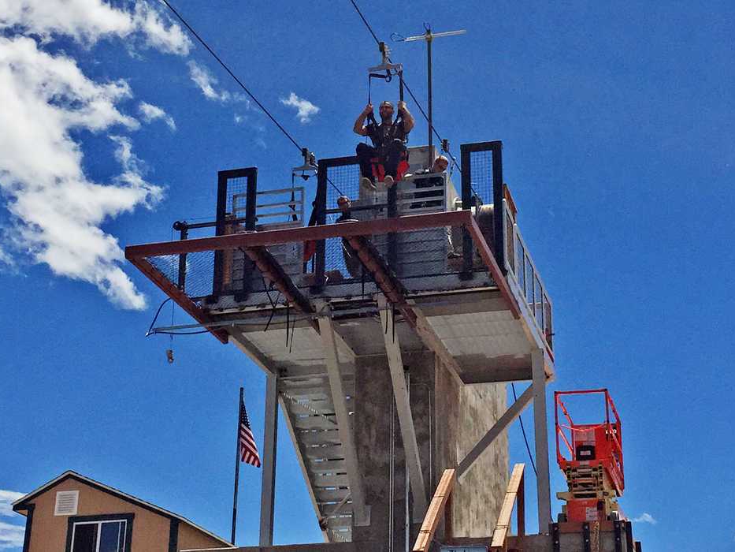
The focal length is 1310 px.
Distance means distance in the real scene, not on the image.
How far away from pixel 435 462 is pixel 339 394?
2.63 metres

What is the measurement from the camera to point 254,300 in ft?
78.5

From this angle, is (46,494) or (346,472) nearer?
(346,472)

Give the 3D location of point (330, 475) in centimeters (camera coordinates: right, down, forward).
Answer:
(-78, 420, 2768)

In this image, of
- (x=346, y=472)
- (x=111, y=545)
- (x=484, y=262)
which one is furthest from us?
(x=111, y=545)

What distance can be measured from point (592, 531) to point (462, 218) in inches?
251

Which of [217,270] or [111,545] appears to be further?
[111,545]

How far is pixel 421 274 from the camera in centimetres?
2269

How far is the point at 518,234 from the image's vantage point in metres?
24.8

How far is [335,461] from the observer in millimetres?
27542

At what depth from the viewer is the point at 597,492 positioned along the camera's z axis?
23.7 m

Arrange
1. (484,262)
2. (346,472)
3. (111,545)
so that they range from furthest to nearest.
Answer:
(111,545), (346,472), (484,262)

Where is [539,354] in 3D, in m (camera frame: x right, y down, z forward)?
(3.34, 1.53, 25.49)

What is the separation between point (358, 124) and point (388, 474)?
666cm

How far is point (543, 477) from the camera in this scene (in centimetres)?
2382

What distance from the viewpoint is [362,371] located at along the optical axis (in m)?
26.1

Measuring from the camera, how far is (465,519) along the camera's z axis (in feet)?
85.7

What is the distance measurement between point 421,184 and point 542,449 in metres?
5.43

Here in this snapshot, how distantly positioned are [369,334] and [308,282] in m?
2.31

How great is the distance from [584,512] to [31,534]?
15359 mm

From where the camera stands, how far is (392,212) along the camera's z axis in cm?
2203

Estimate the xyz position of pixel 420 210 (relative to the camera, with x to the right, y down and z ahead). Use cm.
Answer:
(91, -114, 2266)
